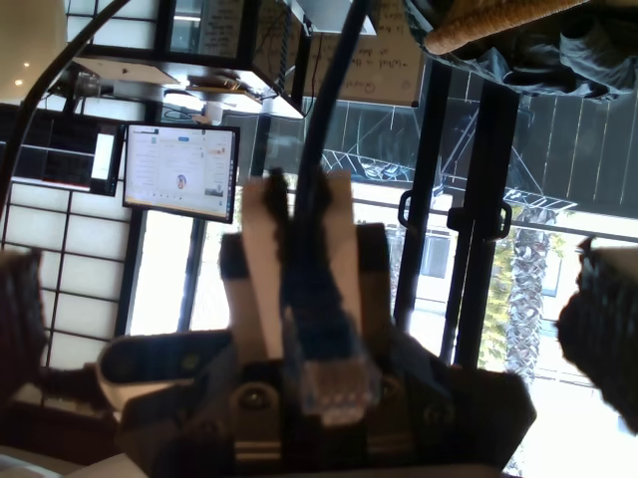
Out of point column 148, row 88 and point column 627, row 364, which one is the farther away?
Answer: point column 148, row 88
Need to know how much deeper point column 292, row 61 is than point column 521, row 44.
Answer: approximately 0.43 m
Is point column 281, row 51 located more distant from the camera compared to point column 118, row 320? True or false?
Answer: false
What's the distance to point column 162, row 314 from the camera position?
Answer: approximately 2.72 m
